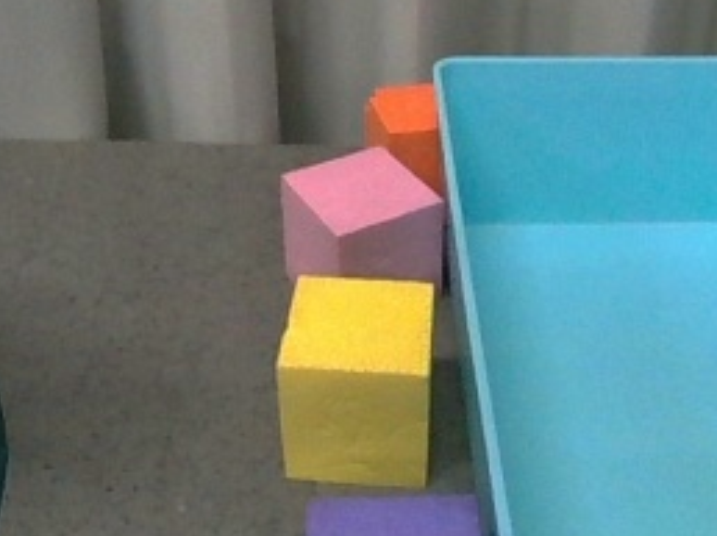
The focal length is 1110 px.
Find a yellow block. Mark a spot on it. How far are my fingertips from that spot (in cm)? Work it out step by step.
Where the fingertips would meet: pixel (433, 409), depth: about 10.0 cm
Yellow block: pixel (354, 362), depth: about 43.0 cm
Ahead = object depth - fingertip depth = 43.0 - 10.0 = 33.0 cm
Right of the fingertips: about -0.5 cm
Down from the fingertips: about 5.6 cm
Total distance = sqrt(ahead^2 + right^2 + down^2) = sqrt(33.0^2 + (-0.5)^2 + 5.6^2) = 33.5 cm
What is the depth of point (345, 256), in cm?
51.3
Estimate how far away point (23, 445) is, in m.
0.480
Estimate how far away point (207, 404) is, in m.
0.503
